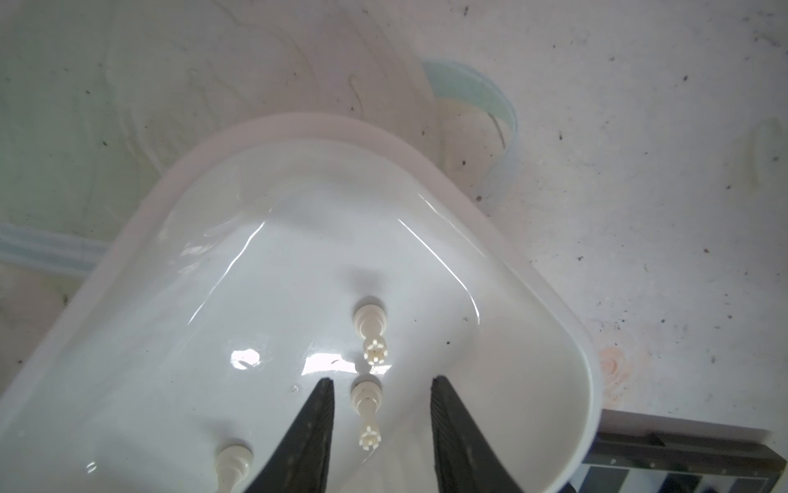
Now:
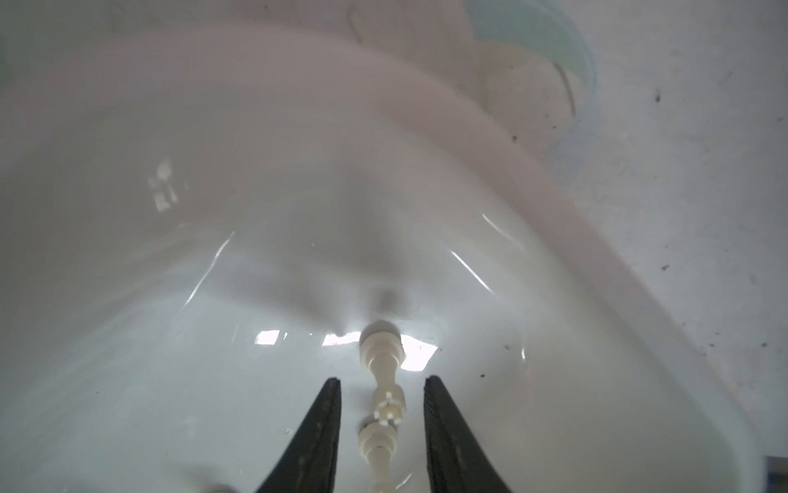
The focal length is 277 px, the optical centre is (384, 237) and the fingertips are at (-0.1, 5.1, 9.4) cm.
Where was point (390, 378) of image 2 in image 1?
[377, 334]
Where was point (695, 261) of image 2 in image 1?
[601, 254]
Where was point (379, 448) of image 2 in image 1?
[367, 399]
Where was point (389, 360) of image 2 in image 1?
[376, 323]
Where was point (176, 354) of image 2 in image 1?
[211, 319]
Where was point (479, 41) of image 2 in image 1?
[437, 98]
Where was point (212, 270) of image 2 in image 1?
[246, 249]
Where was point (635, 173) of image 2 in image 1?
[551, 188]
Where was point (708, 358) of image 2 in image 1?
[621, 331]
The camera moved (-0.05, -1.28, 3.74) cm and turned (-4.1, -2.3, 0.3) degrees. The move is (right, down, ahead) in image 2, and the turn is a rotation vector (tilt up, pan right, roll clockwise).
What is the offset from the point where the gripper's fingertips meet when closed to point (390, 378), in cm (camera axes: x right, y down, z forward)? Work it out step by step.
Same point in image 1: (377, 334)
Lens distortion: small
With the camera's turn undone = (377, 334) rotated by (4.1, 2.3, -0.3) degrees = (389, 312)
Parallax in y = 312 - 378 = -66 px
Pixels from centre = 312 - 237 = 75 px
Depth = (focal length * move down - pixels from centre * move ahead) / parallax = (277 * (-1.28) - 75 * 3.74) / (-66) = (-354.56 - 280.5) / (-66) = -635.06 / (-66) = 9.6 cm
Right of the camera ~ 0.2 cm
Down from the camera ~ 4.6 cm
From the fingertips = (right, down, depth) - fingertips = (0.2, 4.6, 9.6) - (-0.1, 5.1, 9.4) = (0.3, -0.5, 0.2) cm
Would closing now pinch that exact spot? yes
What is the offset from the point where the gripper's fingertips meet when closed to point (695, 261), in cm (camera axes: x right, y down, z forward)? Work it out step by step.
Same point in image 1: (601, 254)
Lens distortion: small
With the camera's turn undone = (601, 254) rotated by (4.1, 2.3, -0.3) degrees = (619, 233)
Parallax in x = 619 - 695 = -76 px
Pixels from centre = 619 - 384 = 235 px
Depth = (focal length * move right - pixels from centre * move ahead) / parallax = (277 * (-0.05) - 235 * 3.74) / (-76) = (-13.85 - 878.9) / (-76) = -892.75 / (-76) = 11.7 cm
Right of the camera = (x - centre x) * depth / focal length = (695 - 384) * 11.7 / 277 = 13.1 cm
Down from the camera = (y - centre y) * depth / focal length = (261 - 237) * 11.7 / 277 = 1.0 cm
From the fingertips = (right, down, depth) - fingertips = (13.1, 1.0, 11.7) - (-0.1, 5.1, 9.4) = (13.2, -4.1, 2.3) cm
Would closing now pinch that exact spot? no
